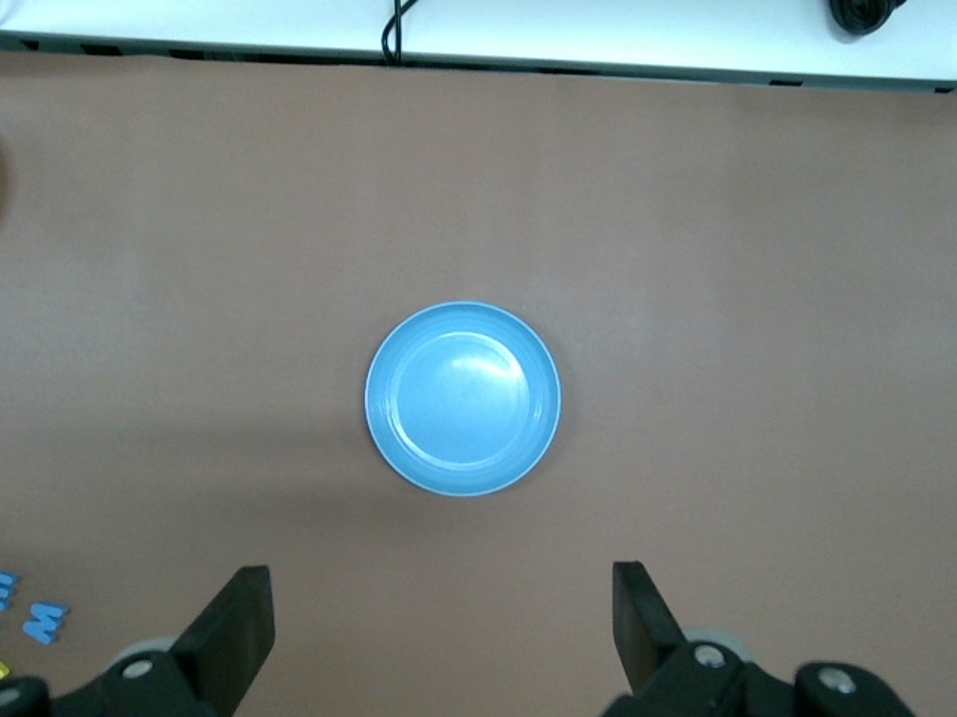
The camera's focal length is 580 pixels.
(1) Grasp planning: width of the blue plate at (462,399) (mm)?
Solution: Approximately 200 millimeters
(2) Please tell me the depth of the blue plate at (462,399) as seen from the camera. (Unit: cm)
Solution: Approximately 60.4 centimeters
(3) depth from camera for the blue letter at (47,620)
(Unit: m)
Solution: Approximately 0.593 meters
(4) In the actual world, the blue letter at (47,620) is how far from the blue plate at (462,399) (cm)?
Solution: Approximately 48.7 centimeters
